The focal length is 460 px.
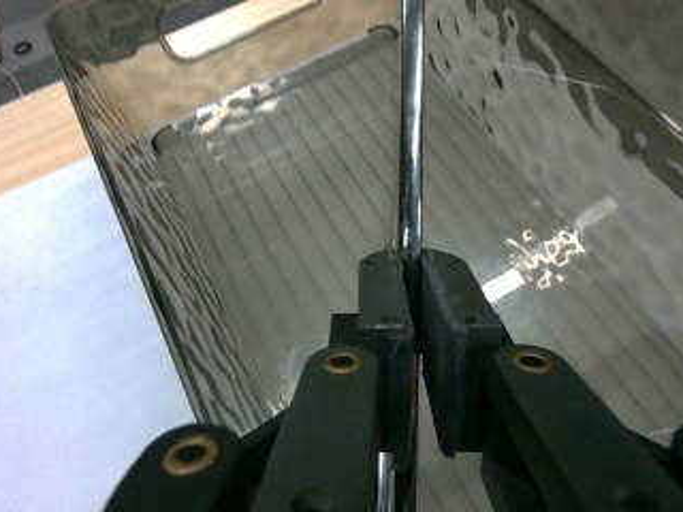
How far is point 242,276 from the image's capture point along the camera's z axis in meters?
0.209

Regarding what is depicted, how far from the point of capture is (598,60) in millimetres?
142

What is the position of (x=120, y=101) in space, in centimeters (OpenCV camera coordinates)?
(-10.3, -7.2, 22.2)

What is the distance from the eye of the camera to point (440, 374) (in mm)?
77

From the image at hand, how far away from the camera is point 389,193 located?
0.712 feet

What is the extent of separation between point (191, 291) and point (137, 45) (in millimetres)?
124

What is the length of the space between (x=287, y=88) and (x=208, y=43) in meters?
0.045

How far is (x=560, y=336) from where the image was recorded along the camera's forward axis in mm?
178

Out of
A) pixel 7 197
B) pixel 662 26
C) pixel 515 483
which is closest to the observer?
pixel 515 483

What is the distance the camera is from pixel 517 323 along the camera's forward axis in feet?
0.600

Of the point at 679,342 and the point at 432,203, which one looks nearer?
the point at 679,342

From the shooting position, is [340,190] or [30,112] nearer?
[340,190]

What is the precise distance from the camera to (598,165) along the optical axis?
0.163 m

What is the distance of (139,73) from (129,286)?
0.330 feet

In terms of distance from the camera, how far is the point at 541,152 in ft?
0.624

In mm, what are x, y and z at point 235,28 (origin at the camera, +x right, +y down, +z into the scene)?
(-52, -113, 232)

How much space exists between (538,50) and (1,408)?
257mm
